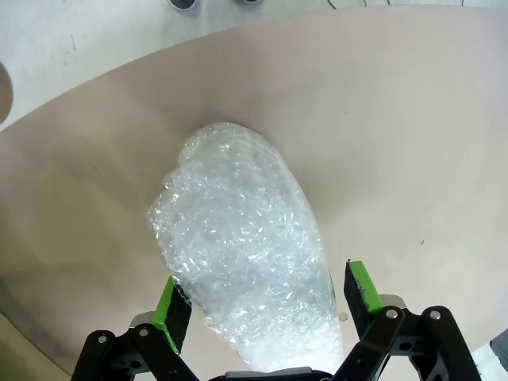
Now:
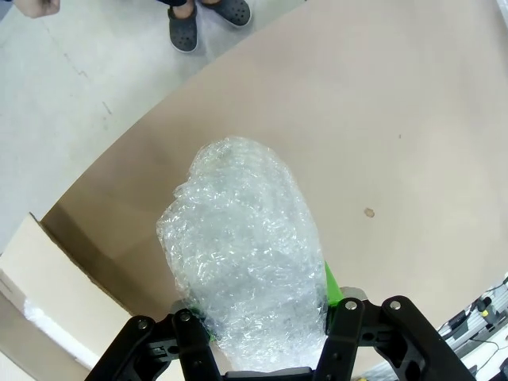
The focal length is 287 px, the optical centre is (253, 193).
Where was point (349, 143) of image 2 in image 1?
[361, 237]
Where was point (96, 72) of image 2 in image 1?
[76, 0]
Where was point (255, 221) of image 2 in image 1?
moved
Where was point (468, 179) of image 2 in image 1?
[460, 295]
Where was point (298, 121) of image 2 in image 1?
[306, 189]
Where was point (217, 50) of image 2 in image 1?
[212, 16]
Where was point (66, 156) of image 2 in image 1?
[15, 83]
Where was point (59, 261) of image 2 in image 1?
out of view
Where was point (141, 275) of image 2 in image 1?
[29, 304]
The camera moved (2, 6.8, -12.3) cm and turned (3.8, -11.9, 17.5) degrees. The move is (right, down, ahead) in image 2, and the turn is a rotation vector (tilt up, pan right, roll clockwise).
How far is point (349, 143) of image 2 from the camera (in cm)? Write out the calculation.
Same point in image 1: (361, 237)
Lens distortion: too large to triangulate
Depth by eye ≈ 29.6 cm
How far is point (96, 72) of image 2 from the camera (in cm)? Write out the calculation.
Same point in image 1: (76, 0)
Lens distortion: too large to triangulate
Depth by eye ≈ 103.1 cm
